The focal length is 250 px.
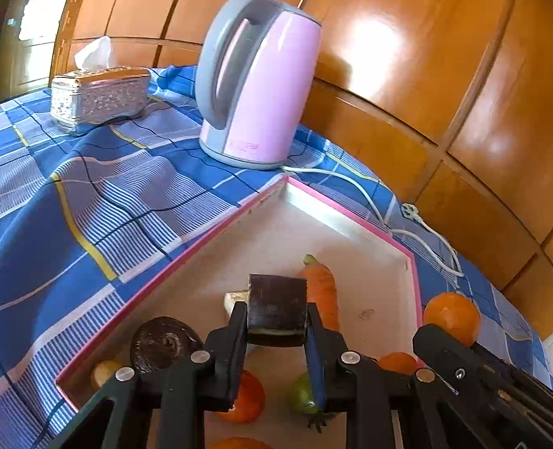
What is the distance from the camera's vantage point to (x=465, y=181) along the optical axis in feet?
1.328

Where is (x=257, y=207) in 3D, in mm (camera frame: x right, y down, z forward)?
(-19, -17, 244)

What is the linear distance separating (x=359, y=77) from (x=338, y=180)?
21.9cm

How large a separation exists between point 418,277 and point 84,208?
1.293 feet

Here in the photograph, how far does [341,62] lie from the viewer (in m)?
0.413

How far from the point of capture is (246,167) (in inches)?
13.41

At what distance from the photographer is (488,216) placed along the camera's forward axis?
403mm

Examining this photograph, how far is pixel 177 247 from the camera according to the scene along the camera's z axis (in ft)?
0.609

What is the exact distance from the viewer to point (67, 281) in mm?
121

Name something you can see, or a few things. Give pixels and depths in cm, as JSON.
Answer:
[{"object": "pink electric kettle", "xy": [256, 81], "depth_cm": 27.3}, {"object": "blue checked cloth", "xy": [73, 203], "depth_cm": 17.0}, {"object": "carrot", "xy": [324, 289], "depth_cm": 17.1}, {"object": "silver tissue box", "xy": [98, 95], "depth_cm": 27.9}, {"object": "green fruit", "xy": [301, 397], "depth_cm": 10.6}, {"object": "dark round fruit", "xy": [163, 344], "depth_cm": 10.3}]

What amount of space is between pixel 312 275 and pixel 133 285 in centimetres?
12.7

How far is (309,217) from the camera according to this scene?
0.969 feet

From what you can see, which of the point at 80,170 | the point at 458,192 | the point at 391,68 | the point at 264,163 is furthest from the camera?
the point at 458,192

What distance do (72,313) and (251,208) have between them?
17.4 cm

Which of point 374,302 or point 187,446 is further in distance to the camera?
point 374,302

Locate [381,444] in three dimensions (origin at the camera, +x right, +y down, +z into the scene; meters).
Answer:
(0.025, 0.051, 0.038)

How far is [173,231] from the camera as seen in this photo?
0.199 meters

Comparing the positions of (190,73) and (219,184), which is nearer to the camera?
(219,184)
